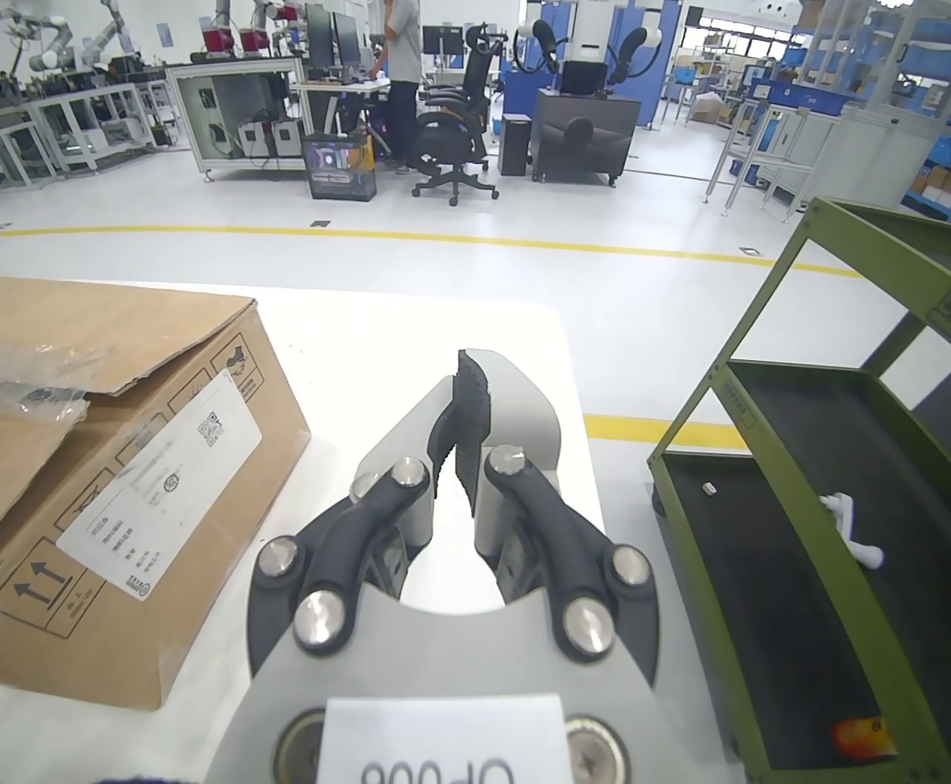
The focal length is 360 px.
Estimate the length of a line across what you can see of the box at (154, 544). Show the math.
Real span ≈ 29.4 cm
Edges: (154, 289), (154, 708)
Span in pixels = 708 - 289 = 419 px
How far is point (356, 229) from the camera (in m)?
2.321
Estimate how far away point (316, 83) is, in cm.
243.4
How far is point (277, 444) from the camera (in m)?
0.317
